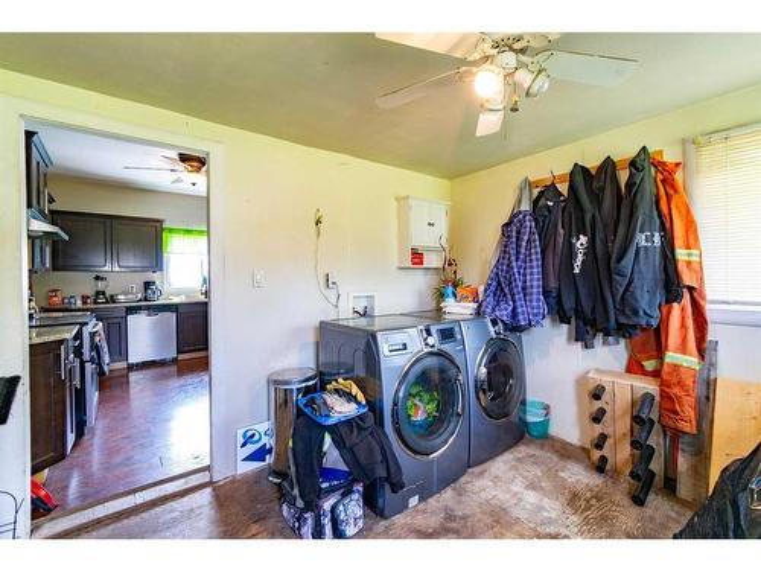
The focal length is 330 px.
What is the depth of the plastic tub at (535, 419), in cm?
249.8
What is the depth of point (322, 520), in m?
1.521
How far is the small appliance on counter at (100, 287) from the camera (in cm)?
436.3
